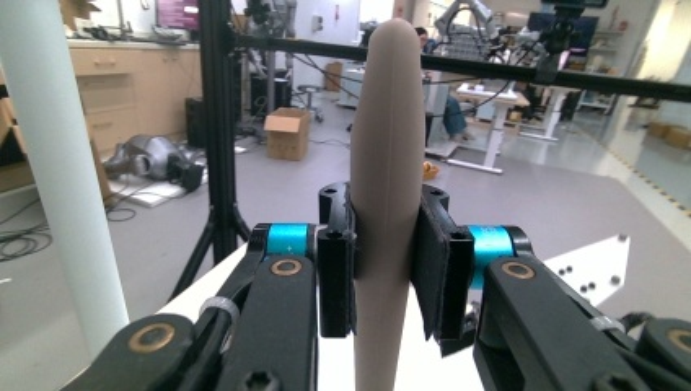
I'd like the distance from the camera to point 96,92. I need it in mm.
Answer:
2320 mm
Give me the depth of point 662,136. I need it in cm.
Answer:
508.4 cm
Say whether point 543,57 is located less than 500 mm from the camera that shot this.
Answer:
No
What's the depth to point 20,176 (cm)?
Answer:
205.1 cm
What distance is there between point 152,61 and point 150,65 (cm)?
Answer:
3.9 cm
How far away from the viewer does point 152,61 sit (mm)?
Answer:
2655 mm
